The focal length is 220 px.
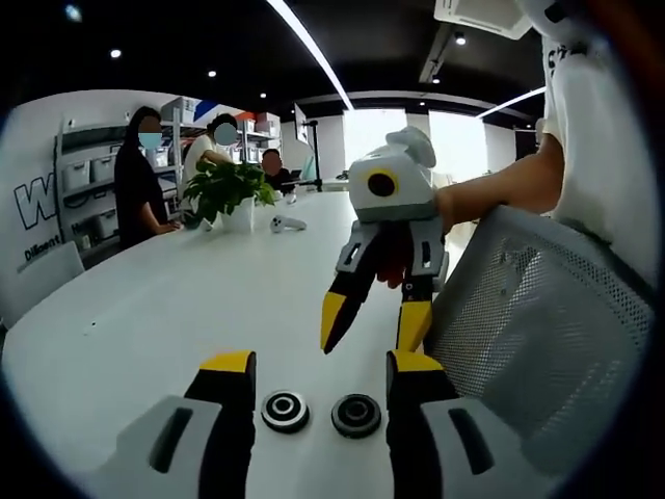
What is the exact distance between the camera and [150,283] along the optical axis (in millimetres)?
418

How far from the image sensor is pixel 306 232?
2.421 ft

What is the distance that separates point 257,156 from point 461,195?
4243 mm

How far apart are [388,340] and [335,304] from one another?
0.13 m

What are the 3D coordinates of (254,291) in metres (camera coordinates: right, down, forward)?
(-0.136, 0.072, 0.387)

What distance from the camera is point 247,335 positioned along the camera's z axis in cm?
27.4

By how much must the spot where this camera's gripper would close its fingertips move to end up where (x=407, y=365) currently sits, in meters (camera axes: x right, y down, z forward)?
(0.032, -0.008, -0.031)

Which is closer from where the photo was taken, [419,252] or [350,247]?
[419,252]

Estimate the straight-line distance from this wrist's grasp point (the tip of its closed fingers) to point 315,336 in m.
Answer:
0.17

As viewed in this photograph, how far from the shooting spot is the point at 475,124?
419.0 centimetres

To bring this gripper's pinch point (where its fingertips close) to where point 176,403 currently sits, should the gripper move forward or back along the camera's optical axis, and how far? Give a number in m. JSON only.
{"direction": "back", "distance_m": 0.065}

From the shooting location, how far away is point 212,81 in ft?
8.34

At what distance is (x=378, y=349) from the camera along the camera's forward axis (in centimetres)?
24.2

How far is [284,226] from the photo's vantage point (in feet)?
2.48

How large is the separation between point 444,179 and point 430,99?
214.6 cm

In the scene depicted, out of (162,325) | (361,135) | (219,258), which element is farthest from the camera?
(361,135)

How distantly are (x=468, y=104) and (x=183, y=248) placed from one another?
6451 millimetres

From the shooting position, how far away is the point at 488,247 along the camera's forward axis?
0.21 metres

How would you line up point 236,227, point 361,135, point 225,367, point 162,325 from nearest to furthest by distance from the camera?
point 225,367 → point 162,325 → point 236,227 → point 361,135

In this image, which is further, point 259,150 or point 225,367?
point 259,150

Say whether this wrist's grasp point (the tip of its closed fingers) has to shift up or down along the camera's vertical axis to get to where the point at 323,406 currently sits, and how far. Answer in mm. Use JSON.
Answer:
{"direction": "down", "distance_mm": 89}

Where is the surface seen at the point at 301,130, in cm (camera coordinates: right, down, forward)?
(-25.0, -118.2, 188.2)

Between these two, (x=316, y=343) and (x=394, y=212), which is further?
(x=316, y=343)

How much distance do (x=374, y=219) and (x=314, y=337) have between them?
0.17m

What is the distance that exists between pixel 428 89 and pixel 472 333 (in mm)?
5471

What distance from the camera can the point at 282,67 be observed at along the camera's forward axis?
3.01 meters

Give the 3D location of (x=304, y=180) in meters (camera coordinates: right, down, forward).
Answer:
(-0.222, -0.707, 2.056)
